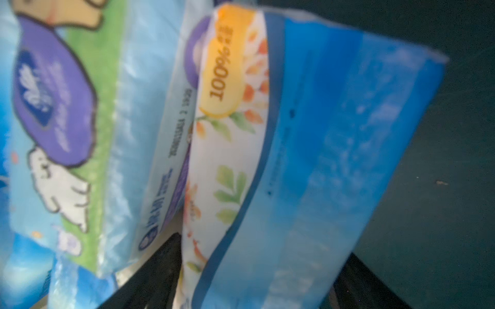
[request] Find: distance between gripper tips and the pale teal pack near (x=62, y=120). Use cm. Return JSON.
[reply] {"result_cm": 9.2}
